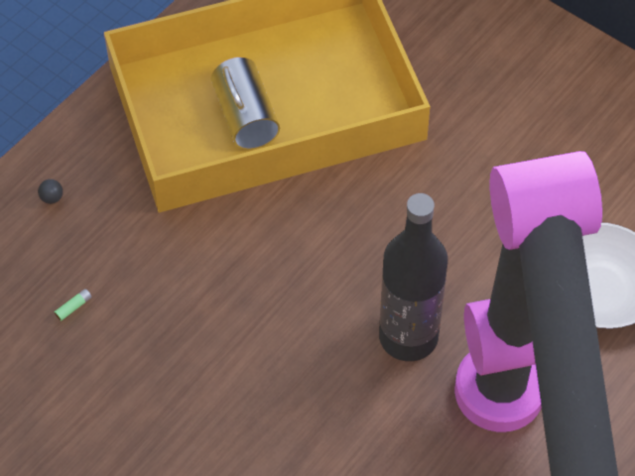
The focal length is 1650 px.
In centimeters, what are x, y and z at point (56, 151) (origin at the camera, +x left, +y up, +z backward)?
(35.6, 11.8, -224.2)

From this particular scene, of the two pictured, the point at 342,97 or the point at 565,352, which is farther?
the point at 342,97

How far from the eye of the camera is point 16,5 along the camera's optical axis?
3.377 meters

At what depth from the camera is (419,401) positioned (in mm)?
2039

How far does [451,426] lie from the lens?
2.020 meters

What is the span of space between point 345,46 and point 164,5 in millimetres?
1119

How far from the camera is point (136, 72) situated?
2.310 metres

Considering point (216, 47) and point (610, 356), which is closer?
point (610, 356)

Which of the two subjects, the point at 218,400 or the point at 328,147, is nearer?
the point at 218,400

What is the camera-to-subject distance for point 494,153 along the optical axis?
2.238 m

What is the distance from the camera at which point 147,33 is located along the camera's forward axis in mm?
2279

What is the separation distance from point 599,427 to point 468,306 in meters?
0.372

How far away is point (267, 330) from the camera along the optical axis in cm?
209.3

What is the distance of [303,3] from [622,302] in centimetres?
62.6

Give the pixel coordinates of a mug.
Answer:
(245, 103)

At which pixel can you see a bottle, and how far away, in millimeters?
[413,286], 1911 millimeters

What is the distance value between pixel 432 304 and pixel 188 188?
0.395 m

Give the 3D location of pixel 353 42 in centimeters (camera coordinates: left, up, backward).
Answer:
(-5.1, 27.8, -233.8)

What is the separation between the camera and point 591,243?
2.138 metres
